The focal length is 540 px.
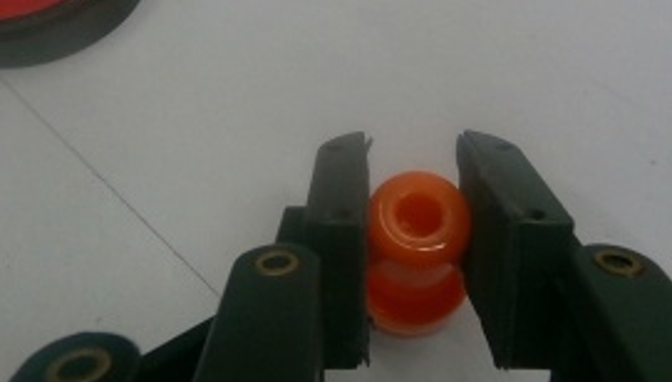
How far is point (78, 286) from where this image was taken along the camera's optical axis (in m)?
0.125

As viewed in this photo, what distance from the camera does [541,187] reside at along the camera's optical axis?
0.270 ft

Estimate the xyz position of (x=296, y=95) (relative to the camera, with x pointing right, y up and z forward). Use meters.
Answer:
(-0.011, 0.026, 0.146)

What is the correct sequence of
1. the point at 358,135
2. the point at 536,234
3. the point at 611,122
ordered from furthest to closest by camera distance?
the point at 611,122, the point at 358,135, the point at 536,234

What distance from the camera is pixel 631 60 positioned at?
147 millimetres

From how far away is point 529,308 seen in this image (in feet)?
0.251

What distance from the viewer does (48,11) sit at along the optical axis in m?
0.147

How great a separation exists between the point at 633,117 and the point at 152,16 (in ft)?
0.462

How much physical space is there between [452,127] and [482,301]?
0.210ft

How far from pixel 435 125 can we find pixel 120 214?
8.1 centimetres

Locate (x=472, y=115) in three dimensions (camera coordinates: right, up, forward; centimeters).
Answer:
(3.6, 2.0, 14.1)

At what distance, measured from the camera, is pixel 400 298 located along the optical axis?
0.095 metres

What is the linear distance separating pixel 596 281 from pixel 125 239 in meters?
0.103

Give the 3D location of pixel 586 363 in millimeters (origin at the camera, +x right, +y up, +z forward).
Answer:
(31, -22, 67)

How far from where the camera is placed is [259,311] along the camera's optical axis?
63 mm

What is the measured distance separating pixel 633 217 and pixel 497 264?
68 mm

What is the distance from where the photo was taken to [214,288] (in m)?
0.123

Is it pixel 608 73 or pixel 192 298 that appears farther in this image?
pixel 608 73

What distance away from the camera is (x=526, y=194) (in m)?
0.080

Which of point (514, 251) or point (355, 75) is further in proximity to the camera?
point (355, 75)

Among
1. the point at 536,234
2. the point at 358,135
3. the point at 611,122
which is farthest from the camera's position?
the point at 611,122

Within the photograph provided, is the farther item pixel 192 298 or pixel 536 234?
pixel 192 298

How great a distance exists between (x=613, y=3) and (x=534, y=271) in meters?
0.121
